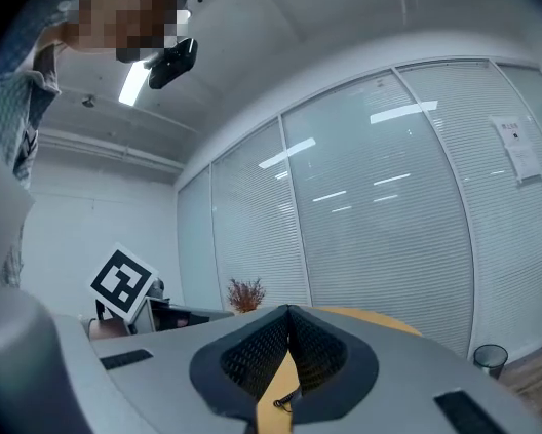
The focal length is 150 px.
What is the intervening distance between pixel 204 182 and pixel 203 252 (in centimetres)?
88.9

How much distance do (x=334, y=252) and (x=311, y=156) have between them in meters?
0.712

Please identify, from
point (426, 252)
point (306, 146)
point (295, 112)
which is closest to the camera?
point (426, 252)

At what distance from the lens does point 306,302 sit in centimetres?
97.1

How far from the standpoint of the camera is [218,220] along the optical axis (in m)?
1.670

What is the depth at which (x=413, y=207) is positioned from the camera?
0.660 metres

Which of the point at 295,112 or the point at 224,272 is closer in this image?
the point at 295,112

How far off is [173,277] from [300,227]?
2166mm

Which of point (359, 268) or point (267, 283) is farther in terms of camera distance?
point (267, 283)

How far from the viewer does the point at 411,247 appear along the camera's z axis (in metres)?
0.640

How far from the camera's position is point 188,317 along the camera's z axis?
0.494 ft

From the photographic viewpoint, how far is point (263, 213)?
4.244 ft

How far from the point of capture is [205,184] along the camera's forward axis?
1.921 meters

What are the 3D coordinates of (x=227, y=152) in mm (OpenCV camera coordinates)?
(-506, -742, 1725)

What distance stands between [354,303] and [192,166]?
259.3 centimetres

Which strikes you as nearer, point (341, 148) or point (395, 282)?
point (395, 282)

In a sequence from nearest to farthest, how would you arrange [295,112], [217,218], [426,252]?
[426,252] → [295,112] → [217,218]

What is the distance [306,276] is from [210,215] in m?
1.285

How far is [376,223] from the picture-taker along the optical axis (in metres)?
0.779

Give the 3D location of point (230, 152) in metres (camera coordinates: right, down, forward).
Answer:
(-0.463, -0.729, 1.699)

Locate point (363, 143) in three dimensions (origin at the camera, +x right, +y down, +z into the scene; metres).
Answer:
(0.595, -0.504, 0.871)

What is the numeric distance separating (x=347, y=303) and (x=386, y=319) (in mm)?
364

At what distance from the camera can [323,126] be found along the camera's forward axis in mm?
1060
